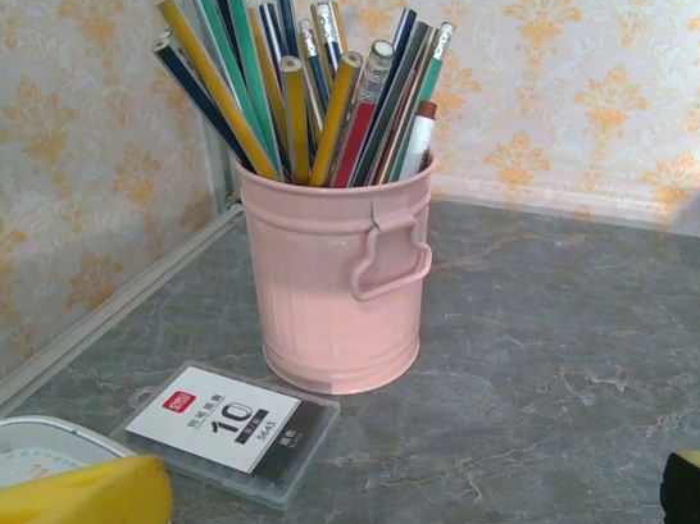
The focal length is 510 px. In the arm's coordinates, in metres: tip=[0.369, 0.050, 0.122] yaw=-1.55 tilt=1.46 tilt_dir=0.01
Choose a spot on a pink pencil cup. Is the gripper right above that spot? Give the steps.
Pink pencil cup: pixel (340, 281)
Spot straight below the gripper: below the image
Offset right in the image ≈ -0.029 m
Offset up in the image ≈ 0.133 m
Image right, in the arm's axes = (cos(yaw), sin(yaw)) = (cos(-1.55), sin(-1.55)) = (0.021, -1.000)
Image up, in the arm's axes = (-sin(yaw), cos(yaw)) = (1.000, 0.021)
Move = offset right · image right + offset up · image up = -0.029 · (0.021, -1.000) + 0.133 · (1.000, 0.021) = (0.132, 0.032) m
Goal = tip + move = (0.369, 0.050) + (0.132, 0.032) = (0.501, 0.082) m
Distance to move = √(0.132² + 0.032²) = 0.136 m
Lined up (within 0.02 m)? 0.136 ≥ 0.02, so no
